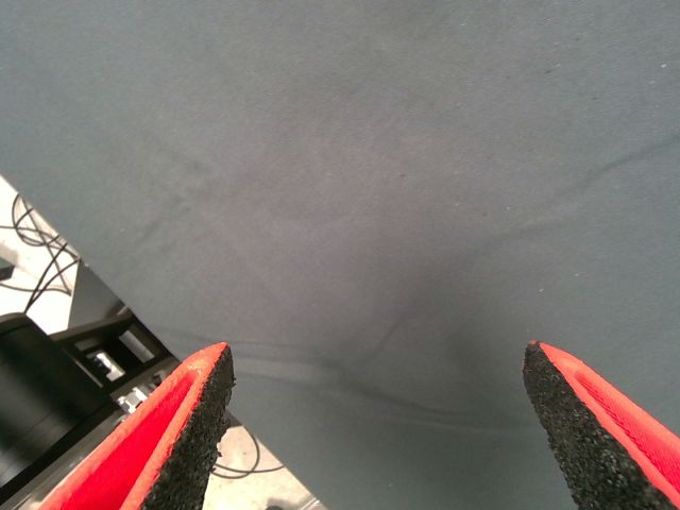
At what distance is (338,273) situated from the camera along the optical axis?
19.8 centimetres

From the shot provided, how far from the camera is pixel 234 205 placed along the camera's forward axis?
198 mm

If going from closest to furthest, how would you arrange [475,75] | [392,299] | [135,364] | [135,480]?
[135,480] → [475,75] → [392,299] → [135,364]

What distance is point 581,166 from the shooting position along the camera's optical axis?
17.3 centimetres

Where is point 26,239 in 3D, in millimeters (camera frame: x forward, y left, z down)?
(1451, 1133, -87)

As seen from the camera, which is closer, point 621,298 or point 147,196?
point 621,298

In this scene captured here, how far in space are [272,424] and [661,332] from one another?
0.193 meters

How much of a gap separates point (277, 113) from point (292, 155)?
20 millimetres

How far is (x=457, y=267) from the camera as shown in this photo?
7.44 inches

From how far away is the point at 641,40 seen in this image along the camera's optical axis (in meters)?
0.160

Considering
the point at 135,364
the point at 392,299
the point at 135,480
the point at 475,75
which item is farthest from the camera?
the point at 135,364

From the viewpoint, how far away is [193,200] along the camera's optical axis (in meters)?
0.201

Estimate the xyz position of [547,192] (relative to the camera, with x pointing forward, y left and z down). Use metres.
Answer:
(0.177, -0.090, -0.031)

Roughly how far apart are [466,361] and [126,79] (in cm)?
21.2

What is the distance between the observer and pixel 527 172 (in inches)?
6.94

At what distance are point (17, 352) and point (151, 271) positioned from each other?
35.5cm

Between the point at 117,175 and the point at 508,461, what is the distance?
243 millimetres

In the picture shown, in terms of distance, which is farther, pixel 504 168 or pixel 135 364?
pixel 135 364

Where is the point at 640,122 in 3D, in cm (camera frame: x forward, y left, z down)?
(16.6, -12.3, -5.8)

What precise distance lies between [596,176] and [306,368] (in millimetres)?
160

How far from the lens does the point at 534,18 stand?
16.4 cm

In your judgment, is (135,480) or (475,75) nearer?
(135,480)

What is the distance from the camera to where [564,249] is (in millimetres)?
180
